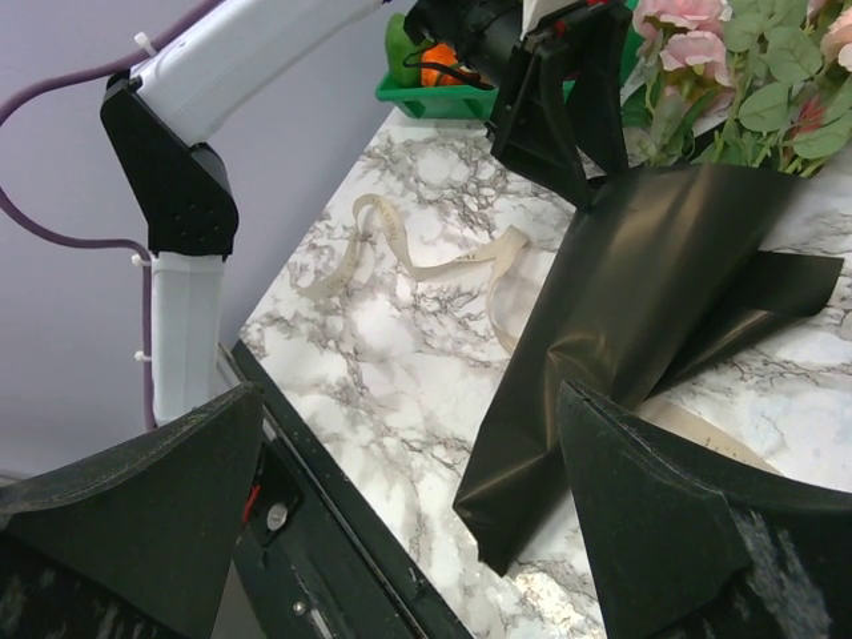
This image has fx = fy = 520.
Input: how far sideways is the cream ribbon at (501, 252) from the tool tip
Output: For the cream ribbon at (501, 252): 81 millimeters right.
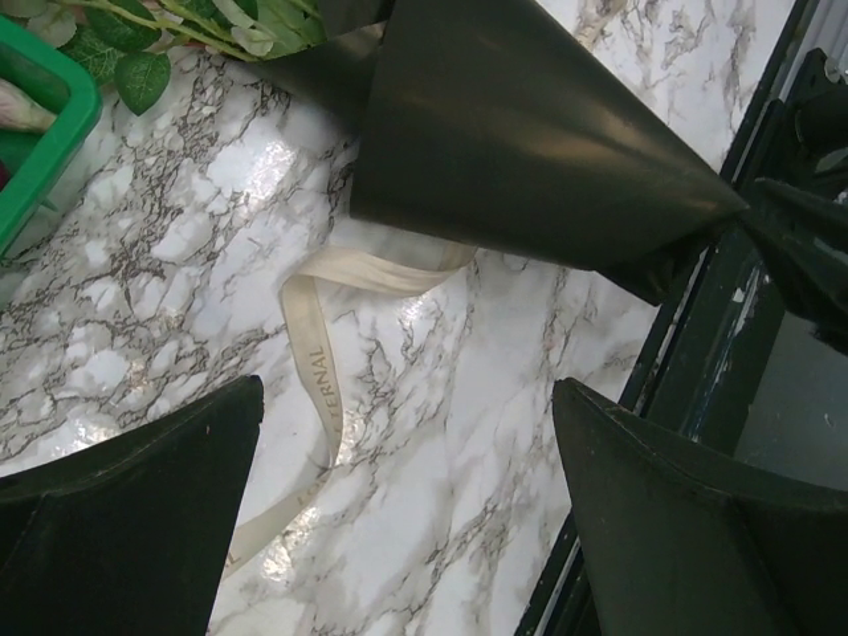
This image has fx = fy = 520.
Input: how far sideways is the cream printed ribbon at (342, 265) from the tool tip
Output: For the cream printed ribbon at (342, 265): 50 millimeters left.
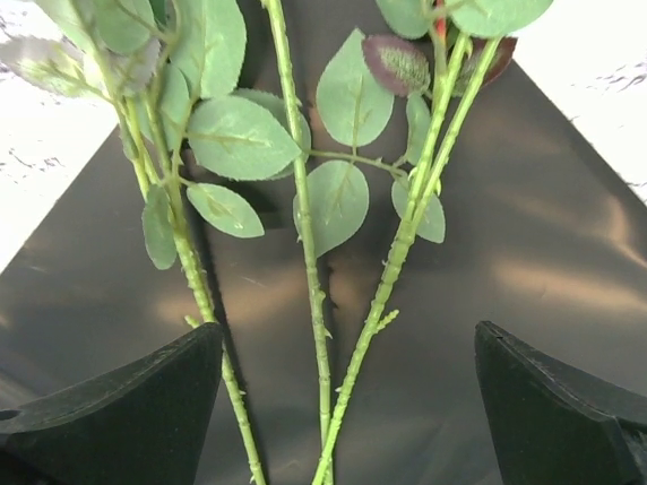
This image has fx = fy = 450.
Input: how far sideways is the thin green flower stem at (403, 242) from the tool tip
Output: For the thin green flower stem at (403, 242): 22 millimeters right.
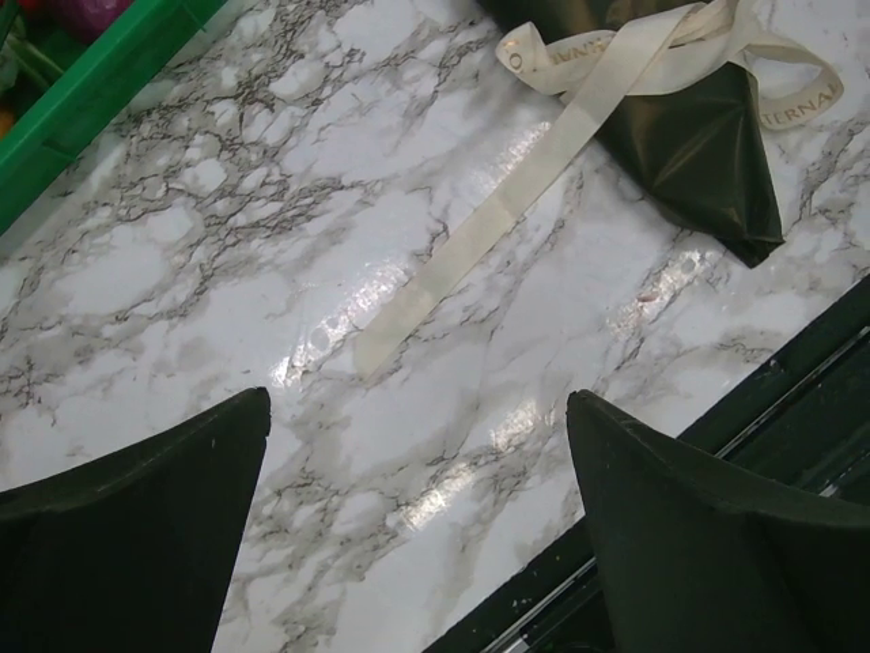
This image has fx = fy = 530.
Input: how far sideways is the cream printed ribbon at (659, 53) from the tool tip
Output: For the cream printed ribbon at (659, 53): 138 millimeters right.
